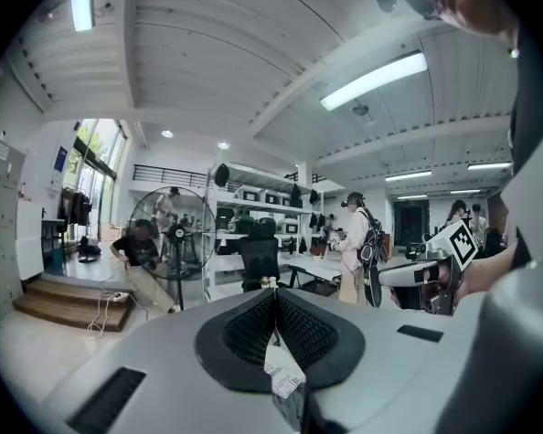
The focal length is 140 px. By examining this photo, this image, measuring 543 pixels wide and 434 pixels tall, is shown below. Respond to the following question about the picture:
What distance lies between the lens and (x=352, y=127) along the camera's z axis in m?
1.966

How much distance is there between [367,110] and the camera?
1.166 metres

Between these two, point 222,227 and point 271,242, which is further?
point 222,227

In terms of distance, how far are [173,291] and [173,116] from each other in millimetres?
2605

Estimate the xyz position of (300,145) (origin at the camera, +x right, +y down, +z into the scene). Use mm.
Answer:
(619, -1556, 2776)

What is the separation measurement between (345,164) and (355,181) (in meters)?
1.403

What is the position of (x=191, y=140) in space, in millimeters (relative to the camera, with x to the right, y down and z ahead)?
(-3860, -3713, 5664)

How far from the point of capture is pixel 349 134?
2.187 m

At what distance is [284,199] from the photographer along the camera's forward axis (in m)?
2.183

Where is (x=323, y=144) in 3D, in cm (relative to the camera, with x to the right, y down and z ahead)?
(109.7, -155.4, 265.7)

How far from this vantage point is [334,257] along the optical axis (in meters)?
2.532

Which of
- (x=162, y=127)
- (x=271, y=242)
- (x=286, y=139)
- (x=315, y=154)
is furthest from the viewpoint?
(x=162, y=127)

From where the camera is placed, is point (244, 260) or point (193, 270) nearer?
point (244, 260)

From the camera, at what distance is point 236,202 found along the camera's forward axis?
159.3 centimetres

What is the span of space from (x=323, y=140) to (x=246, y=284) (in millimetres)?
2857

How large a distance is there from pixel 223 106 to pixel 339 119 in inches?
72.58

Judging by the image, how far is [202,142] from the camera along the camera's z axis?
19.369ft

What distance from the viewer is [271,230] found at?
182.0 cm

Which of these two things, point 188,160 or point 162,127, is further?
point 188,160

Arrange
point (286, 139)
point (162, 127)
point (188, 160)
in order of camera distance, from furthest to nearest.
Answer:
1. point (188, 160)
2. point (162, 127)
3. point (286, 139)

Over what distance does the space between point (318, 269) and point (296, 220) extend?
2.933 feet

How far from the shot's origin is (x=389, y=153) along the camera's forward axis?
240.0 cm

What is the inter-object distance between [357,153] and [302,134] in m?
1.257
